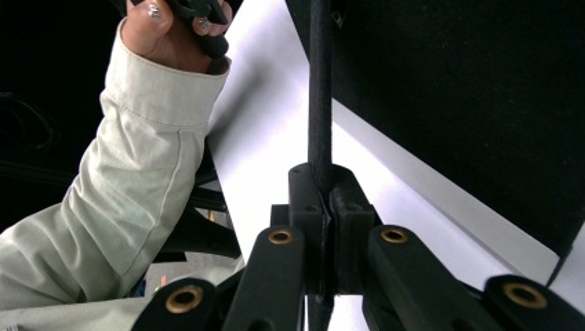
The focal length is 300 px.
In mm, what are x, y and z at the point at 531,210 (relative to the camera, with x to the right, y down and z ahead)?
(101, 19, 126)

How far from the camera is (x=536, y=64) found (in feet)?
0.441

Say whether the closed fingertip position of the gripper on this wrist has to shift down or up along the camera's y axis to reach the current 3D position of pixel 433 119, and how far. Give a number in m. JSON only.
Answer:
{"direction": "up", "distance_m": 0.032}

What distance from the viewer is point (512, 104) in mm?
139

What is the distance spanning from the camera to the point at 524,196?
129 mm

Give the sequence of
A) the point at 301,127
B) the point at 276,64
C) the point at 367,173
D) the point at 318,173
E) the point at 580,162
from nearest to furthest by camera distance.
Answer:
the point at 318,173, the point at 580,162, the point at 367,173, the point at 301,127, the point at 276,64

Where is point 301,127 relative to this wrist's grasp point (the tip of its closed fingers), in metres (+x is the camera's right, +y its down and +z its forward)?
(-0.001, -0.039, 0.143)

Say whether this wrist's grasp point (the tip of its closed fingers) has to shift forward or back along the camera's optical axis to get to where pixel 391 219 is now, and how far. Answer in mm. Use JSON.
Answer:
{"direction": "forward", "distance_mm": 61}

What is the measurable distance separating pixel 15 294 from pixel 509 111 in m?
0.478

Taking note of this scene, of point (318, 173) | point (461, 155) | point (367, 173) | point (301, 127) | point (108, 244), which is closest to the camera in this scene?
point (318, 173)

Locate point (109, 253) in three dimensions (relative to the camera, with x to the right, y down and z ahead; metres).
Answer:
(-0.229, 0.110, 0.374)

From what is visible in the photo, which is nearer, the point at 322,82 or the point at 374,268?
the point at 374,268

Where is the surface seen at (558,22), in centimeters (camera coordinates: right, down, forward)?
(11.7, -6.3, 13.2)

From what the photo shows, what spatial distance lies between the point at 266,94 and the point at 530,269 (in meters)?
0.250

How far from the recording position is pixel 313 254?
0.080 meters

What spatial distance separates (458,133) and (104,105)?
308 millimetres

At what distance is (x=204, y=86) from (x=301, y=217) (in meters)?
0.224

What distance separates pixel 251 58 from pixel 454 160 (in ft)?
0.868

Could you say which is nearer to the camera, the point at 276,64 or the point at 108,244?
the point at 276,64

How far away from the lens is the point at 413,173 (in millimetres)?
170

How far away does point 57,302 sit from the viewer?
1.131 ft

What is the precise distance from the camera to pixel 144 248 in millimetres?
393

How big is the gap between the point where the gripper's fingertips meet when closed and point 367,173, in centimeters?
9.1

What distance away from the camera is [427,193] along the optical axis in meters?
0.161

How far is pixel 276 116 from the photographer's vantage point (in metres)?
0.286

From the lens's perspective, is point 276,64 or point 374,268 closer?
point 374,268

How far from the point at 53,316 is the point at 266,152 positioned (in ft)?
0.930
